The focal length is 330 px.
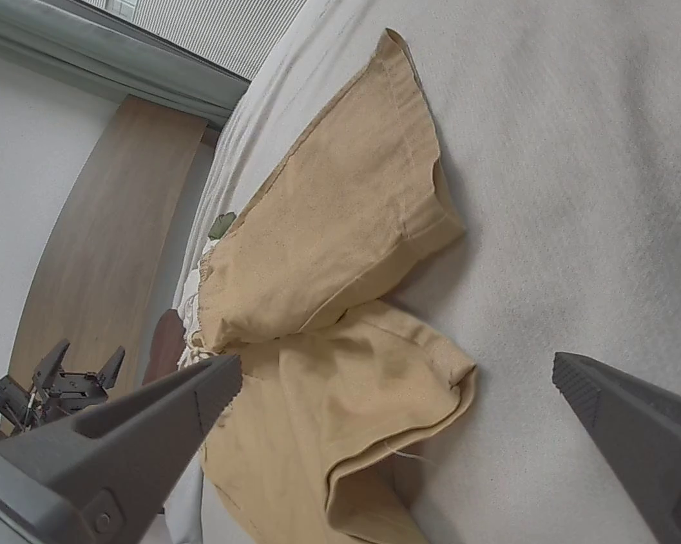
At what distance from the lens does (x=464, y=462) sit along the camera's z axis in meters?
0.124

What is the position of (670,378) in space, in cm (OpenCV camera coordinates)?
(8.8, 3.6, 6.6)

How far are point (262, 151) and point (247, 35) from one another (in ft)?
2.959

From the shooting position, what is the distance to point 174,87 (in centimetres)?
118.0

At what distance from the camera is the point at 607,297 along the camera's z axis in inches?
3.38

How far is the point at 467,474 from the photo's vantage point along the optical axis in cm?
12.2

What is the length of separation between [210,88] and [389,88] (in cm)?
129.0

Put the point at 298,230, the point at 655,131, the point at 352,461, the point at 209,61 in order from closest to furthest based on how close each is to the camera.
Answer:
the point at 655,131, the point at 352,461, the point at 298,230, the point at 209,61

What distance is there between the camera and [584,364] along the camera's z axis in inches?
2.99

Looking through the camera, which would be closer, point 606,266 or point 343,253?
point 606,266

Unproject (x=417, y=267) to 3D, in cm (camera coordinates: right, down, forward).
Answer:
(3.7, -0.2, 16.0)

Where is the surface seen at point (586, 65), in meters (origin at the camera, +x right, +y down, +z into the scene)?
(0.101, -0.082, 0.095)

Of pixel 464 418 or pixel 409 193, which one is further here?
pixel 409 193

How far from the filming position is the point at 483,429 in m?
0.120

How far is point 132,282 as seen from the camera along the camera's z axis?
41.62 inches

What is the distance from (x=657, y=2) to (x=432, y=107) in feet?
0.454

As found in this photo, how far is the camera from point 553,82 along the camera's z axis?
110 millimetres

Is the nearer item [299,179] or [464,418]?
[464,418]

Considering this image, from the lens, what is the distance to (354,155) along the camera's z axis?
24.5 cm

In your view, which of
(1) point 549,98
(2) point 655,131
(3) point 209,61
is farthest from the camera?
(3) point 209,61

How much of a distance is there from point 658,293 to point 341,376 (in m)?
0.169

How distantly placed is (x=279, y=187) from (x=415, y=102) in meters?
0.243

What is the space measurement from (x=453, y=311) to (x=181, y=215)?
4.326ft
